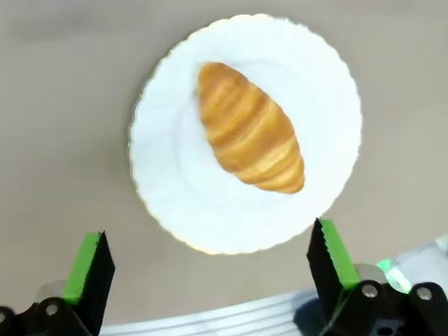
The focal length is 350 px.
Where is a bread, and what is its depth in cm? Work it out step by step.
Location: (249, 126)
Endpoints: (210, 146), (284, 112)
Span in pixels = √((284 − 210)² + (146 − 112)²) = 81 px
Physical span ≈ 6.8 cm
Depth = focal length × physical span ÷ span in pixels = 350 × 6.8 ÷ 81 = 29.4 cm
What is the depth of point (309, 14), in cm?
30.1
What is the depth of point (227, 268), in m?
0.364
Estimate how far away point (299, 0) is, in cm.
29.6
